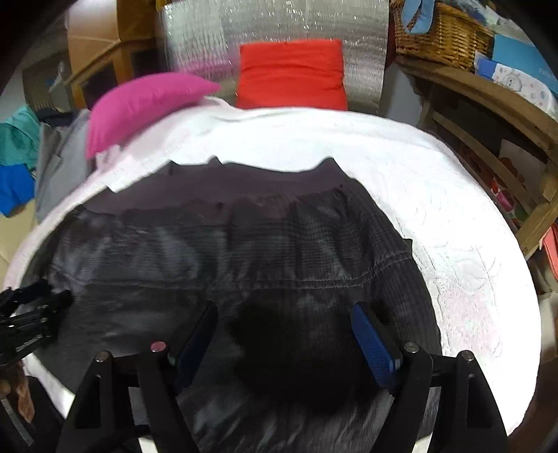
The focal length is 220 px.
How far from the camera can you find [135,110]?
1.177 ft

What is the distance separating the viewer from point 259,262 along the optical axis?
0.532ft

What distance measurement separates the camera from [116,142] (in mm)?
411

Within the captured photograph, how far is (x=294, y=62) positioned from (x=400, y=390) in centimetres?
88.0

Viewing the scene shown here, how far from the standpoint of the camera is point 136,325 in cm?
12.7

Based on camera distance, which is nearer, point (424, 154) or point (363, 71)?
point (424, 154)

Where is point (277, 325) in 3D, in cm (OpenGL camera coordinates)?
(-0.3, -5.2, -13.3)

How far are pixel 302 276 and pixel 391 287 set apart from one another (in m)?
0.064

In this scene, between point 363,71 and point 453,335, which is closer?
point 453,335

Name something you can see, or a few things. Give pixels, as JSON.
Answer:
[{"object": "wicker basket", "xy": [443, 35]}]

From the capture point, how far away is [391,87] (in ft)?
2.204

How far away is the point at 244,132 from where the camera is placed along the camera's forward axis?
1.435ft

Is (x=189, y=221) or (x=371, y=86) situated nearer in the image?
(x=189, y=221)

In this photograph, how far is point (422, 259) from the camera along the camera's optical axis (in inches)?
7.72

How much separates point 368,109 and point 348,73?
7.37 inches

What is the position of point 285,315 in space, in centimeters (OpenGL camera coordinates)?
(0.2, -4.6, -13.7)

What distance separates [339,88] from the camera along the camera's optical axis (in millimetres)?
594

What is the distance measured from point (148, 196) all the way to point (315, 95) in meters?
0.628
